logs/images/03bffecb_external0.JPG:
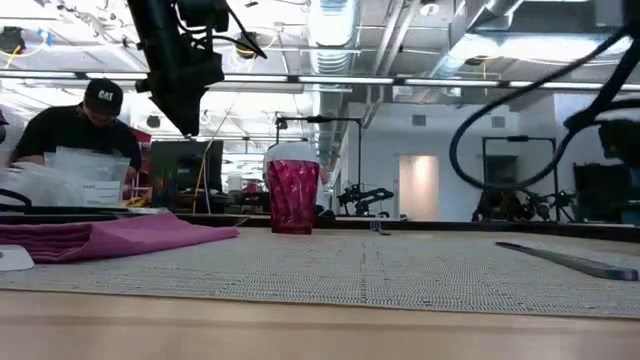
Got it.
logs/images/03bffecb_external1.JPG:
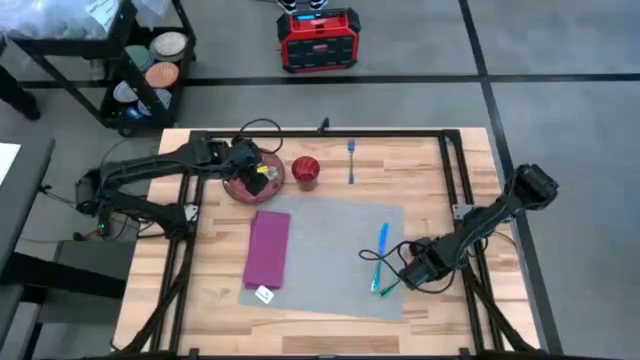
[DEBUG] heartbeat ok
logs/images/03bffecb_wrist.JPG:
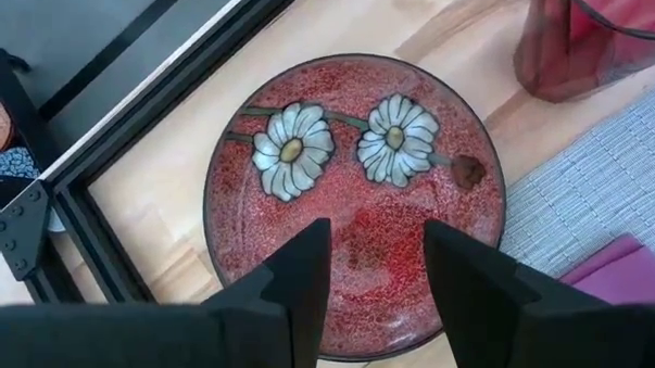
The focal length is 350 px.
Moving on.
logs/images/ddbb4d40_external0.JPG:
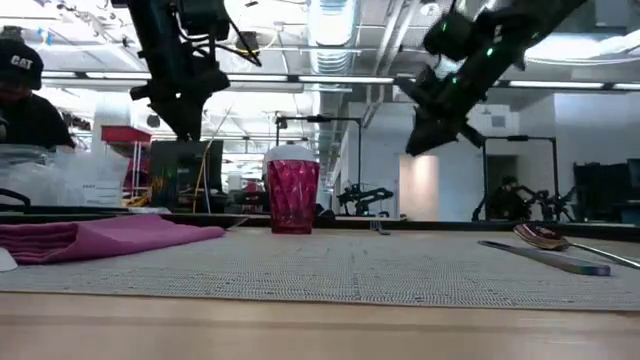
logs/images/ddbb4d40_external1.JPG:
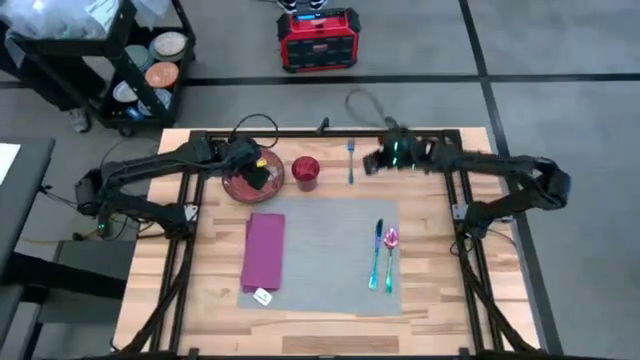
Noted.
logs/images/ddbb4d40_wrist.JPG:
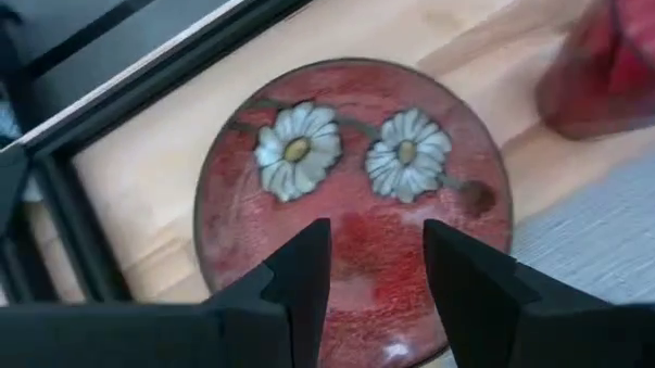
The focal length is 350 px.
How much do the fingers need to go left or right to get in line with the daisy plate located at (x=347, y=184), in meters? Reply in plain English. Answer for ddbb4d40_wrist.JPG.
Looks like 0.012 m left.
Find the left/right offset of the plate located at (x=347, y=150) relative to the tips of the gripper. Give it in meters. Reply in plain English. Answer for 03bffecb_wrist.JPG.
Best guess: 0.013 m left.
